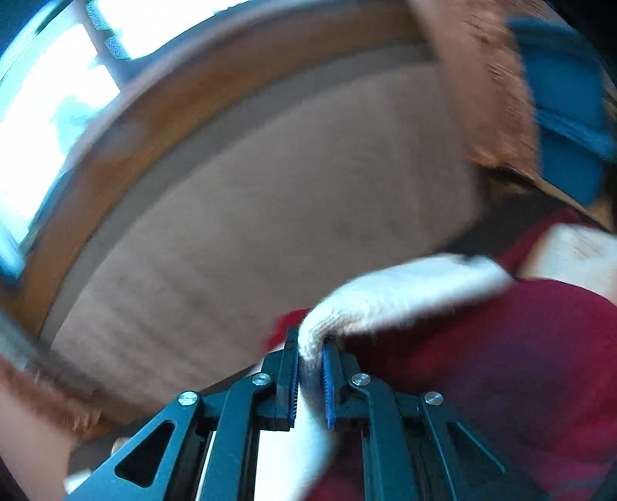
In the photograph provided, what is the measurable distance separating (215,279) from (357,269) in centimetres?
26.1

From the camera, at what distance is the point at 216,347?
0.522 meters

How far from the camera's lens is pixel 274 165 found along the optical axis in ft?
1.017

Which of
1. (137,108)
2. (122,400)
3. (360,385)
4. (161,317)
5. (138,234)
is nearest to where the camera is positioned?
(360,385)

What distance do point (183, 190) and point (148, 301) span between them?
0.263 metres

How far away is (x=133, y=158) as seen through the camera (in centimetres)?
26.0

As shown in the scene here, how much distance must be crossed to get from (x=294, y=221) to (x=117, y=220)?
31.3cm

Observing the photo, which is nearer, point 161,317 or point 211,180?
point 211,180

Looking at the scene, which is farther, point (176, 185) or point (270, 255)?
point (270, 255)

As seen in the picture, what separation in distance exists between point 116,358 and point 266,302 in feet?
1.769

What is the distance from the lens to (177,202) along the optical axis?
0.316 meters

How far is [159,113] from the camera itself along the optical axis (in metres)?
0.233

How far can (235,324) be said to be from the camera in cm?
48.5

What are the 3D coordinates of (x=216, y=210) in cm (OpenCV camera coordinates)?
(-13.9, -8.6, 33.4)

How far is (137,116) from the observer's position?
0.224m

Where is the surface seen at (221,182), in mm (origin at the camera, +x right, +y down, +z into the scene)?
(-125, -122, 312)

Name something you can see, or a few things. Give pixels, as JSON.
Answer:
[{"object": "cuff", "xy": [386, 297]}]

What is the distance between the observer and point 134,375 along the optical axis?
1.831 ft
